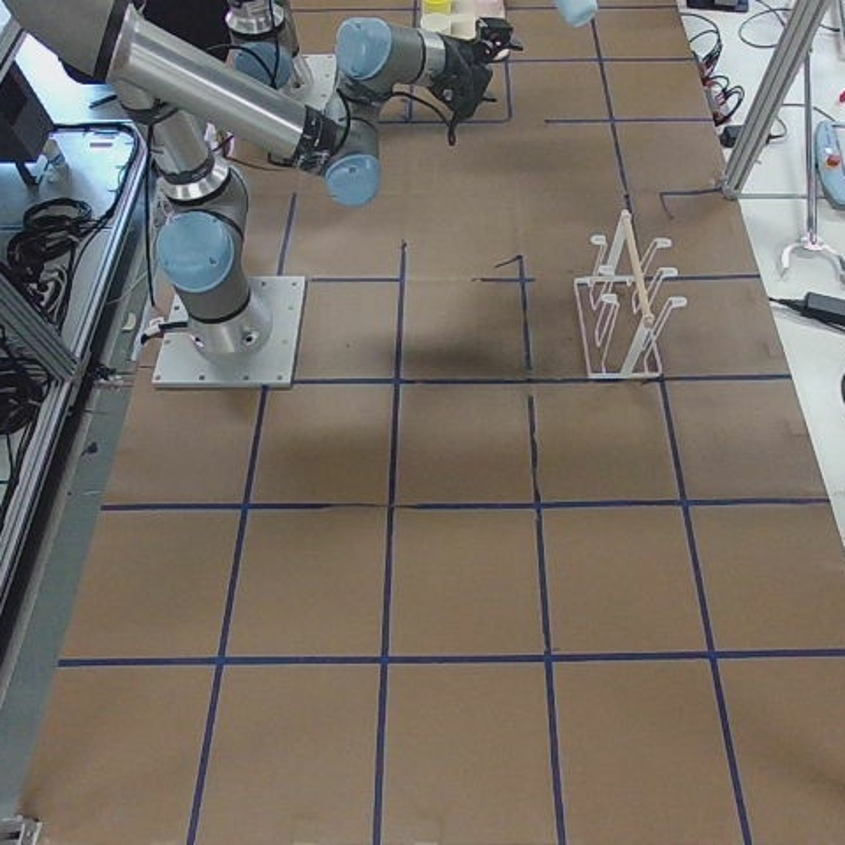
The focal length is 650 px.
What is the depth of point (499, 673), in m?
0.933
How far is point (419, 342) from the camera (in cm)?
122.1
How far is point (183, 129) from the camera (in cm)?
98.5
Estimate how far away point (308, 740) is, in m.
0.894
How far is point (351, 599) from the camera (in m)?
0.989
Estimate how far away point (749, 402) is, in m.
1.148
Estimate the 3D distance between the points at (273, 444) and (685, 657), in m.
0.735
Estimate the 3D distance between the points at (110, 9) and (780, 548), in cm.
114.8
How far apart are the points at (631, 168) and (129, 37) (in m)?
1.047
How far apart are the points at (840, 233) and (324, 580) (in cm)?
132.6
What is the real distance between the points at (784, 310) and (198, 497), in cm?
118.9
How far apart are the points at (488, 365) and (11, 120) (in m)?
2.042
